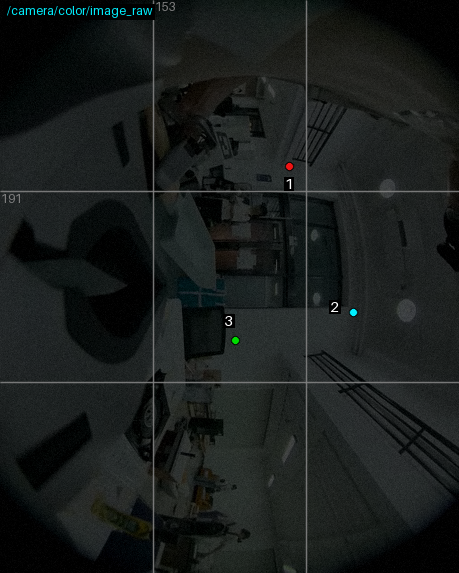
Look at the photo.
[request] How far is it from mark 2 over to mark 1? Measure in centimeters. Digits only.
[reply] 507
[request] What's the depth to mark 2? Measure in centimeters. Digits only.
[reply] 335
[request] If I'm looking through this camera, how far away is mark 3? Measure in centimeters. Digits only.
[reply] 345
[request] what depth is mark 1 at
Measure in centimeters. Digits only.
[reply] 336
